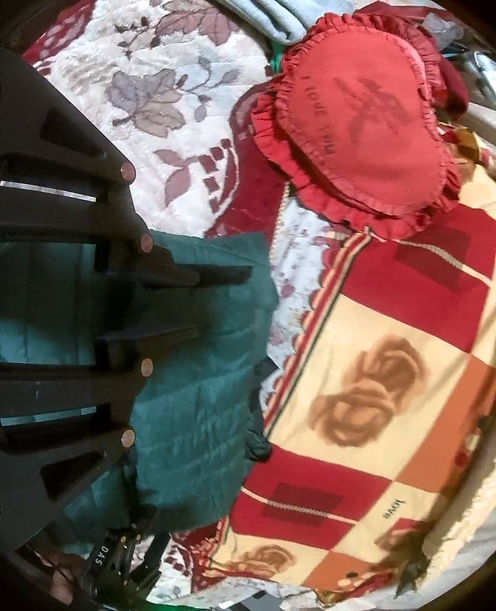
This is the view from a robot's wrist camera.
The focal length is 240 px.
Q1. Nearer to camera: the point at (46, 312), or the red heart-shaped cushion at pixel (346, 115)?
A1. the point at (46, 312)

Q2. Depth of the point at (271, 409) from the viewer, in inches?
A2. 14.0 in

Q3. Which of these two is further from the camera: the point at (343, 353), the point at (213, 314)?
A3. the point at (343, 353)

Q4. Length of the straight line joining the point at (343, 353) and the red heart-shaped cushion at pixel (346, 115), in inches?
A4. 14.1 in

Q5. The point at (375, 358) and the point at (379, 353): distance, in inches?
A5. 0.4 in

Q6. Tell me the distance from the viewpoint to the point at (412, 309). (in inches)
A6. 11.9 in

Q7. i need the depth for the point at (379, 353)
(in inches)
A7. 12.5 in

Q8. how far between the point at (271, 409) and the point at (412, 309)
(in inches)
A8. 11.0 in

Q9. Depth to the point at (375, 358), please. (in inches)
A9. 12.6 in

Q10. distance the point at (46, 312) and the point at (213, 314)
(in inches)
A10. 5.7 in

